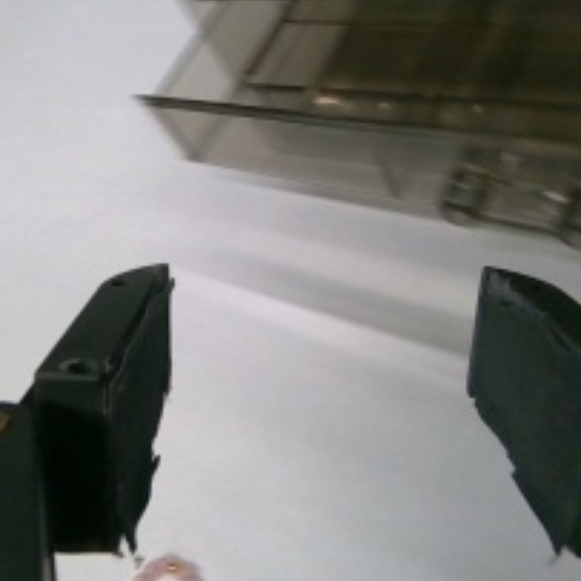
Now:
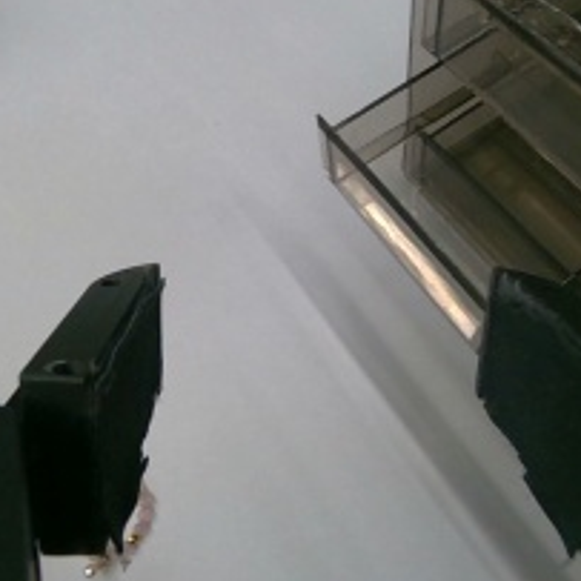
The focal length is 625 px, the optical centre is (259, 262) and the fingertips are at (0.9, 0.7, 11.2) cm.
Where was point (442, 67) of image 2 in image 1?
[231, 4]
